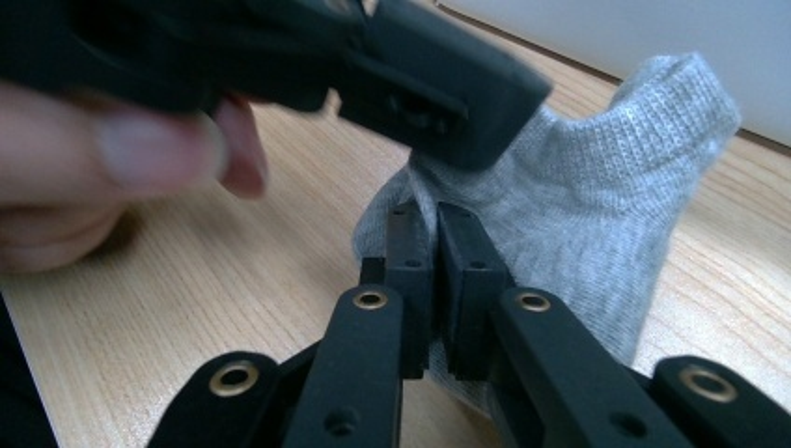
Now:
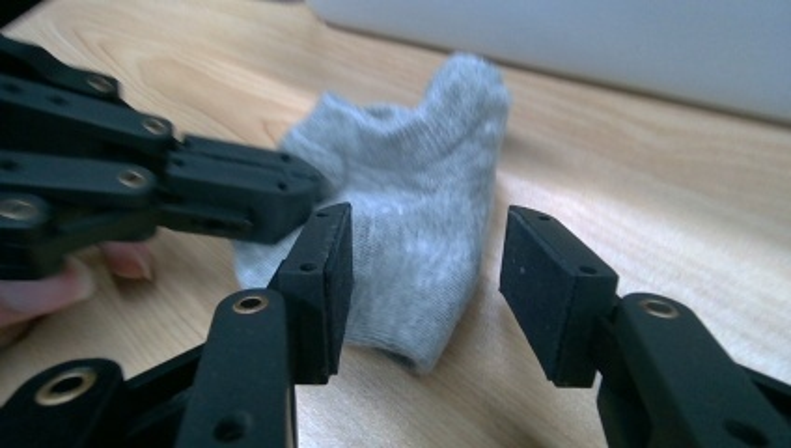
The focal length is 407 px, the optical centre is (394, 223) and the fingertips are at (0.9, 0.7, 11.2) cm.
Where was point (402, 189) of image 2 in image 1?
[571, 213]
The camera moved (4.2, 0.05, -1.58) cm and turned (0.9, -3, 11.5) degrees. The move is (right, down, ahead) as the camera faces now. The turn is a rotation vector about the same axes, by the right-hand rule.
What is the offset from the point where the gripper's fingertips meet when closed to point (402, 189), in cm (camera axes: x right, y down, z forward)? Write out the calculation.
Match in image 1: (571, 213)
Lens distortion: small
Corrected for the turn = (571, 213) rotated by (-0.9, 3, -11.5) degrees = (592, 181)
Shift in x = 592 − 402 = 190 px
Pixels from centre = 592 − 394 = 198 px
Depth = (focal length × move right − pixels from centre × move ahead) / shift = (407 × 4.2 − 198 × (-1.58)) / 190 = (1709.4 − (-312.84)) / 190 = 2022.24 / 190 = 10.6 cm
Right of the camera = (x − centre x) × depth / focal length = (402 − 394) × 10.6 / 407 = 0.2 cm
Down from the camera = (y − centre y) × depth / focal length = (189 − 223) × 10.6 / 407 = -0.9 cm
From the fingertips = (right, down, depth) − fingertips = (0.2, -0.9, 10.6) − (0.9, 0.7, 11.2) = (-0.7, -1.6, -0.6) cm
If I closed now, would that point be between the fingertips? maybe
